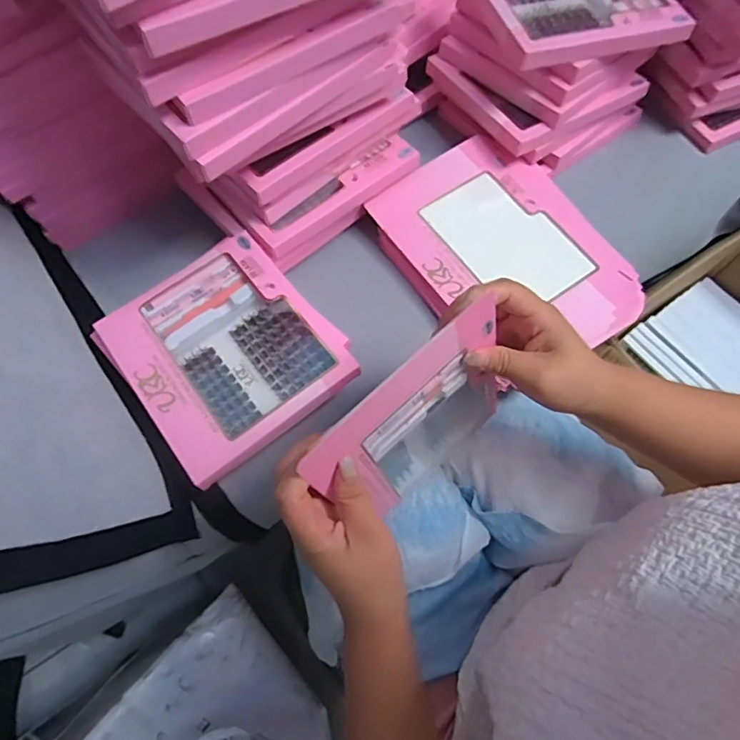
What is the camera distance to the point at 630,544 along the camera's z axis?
0.990ft

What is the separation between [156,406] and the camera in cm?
44.4

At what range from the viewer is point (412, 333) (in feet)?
1.747

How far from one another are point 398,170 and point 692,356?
0.586 m

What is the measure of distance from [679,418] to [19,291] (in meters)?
0.533

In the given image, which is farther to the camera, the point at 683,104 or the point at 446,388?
the point at 683,104

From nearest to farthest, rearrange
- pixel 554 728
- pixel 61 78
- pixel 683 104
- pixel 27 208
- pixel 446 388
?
pixel 554 728, pixel 446 388, pixel 61 78, pixel 27 208, pixel 683 104

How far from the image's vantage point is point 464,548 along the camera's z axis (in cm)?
50.8

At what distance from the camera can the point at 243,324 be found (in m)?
0.486

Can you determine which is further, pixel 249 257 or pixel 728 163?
pixel 728 163

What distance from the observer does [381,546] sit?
34.0 centimetres

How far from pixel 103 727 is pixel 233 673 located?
152 mm

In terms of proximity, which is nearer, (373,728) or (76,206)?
(373,728)

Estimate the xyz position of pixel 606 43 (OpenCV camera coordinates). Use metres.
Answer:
(0.219, -0.303, 0.502)

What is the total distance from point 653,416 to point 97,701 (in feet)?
2.350

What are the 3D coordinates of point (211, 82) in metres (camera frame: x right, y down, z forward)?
(-0.111, -0.200, 0.378)

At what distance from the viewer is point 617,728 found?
0.218 metres

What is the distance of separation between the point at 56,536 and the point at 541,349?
0.336 meters

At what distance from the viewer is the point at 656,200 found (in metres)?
0.653

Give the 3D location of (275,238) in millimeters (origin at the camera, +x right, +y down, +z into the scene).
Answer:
(-90, -124, 513)

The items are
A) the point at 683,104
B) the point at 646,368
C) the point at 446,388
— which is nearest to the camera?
the point at 446,388

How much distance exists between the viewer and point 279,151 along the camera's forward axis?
47.2cm

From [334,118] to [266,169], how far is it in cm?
7.5
